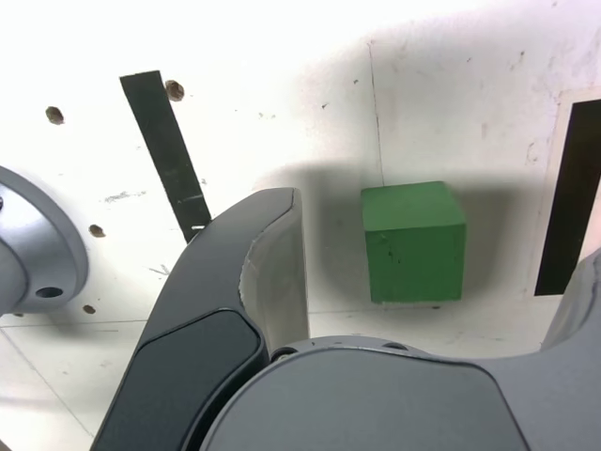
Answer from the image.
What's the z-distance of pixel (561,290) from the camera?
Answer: The camera is 200 millimeters from pixel (561,290).
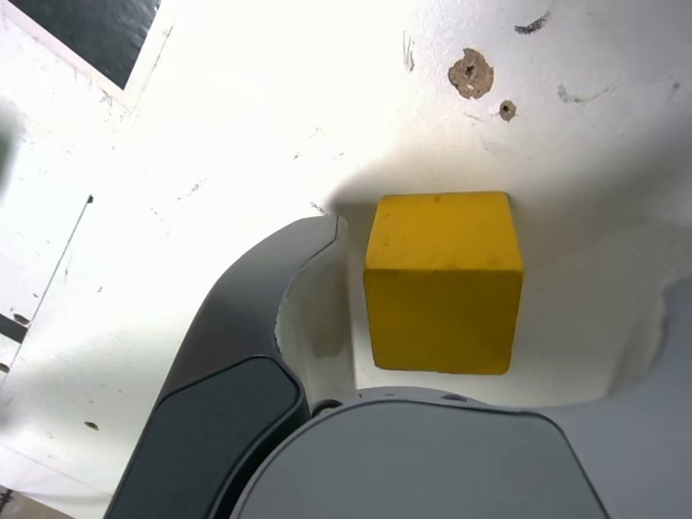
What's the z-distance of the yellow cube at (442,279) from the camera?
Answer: The camera is 107 millimeters from the yellow cube at (442,279).
